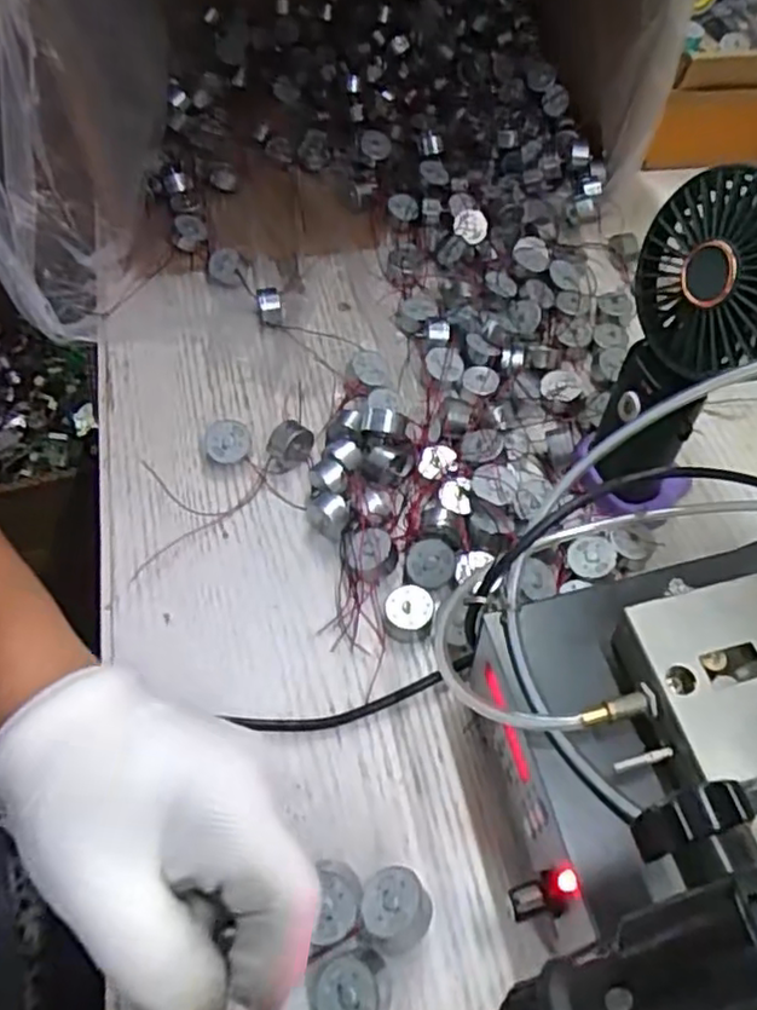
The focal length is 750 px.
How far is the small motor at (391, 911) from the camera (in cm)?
27.9
